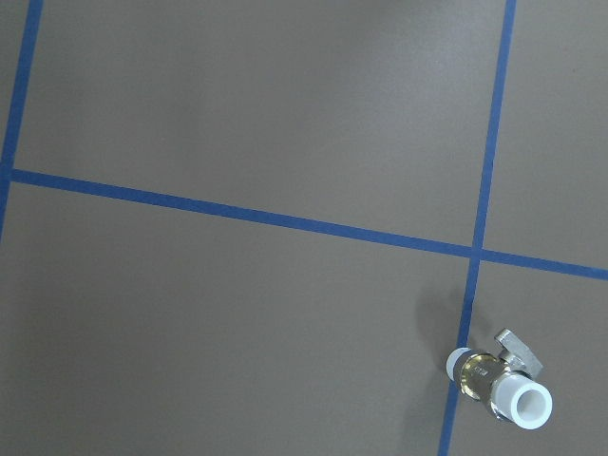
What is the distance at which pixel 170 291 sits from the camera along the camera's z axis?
1.199 feet

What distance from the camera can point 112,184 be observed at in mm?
358

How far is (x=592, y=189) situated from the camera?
42.0 cm

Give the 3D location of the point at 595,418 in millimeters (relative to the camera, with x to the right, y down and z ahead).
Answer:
(283, 183, 425)

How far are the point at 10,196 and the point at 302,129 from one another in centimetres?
24.0

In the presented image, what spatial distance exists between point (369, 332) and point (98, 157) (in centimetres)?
27.1

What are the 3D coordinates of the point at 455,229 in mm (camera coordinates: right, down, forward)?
(138, 0, 401)

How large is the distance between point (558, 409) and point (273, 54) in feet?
1.382

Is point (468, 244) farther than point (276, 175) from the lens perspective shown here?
Yes

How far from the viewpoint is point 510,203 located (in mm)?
409

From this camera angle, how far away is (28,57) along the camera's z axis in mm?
347

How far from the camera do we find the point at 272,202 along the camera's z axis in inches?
14.82

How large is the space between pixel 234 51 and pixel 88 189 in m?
0.164

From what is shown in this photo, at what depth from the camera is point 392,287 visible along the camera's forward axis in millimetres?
394

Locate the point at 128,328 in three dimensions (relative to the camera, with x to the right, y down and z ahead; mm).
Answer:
(-144, 81, 361)

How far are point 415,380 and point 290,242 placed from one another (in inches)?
6.66

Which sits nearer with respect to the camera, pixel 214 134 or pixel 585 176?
pixel 214 134

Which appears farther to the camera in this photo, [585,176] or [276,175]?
[585,176]

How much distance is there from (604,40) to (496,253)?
231 millimetres

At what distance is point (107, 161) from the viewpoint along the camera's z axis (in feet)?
1.170

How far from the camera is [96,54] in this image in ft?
1.161
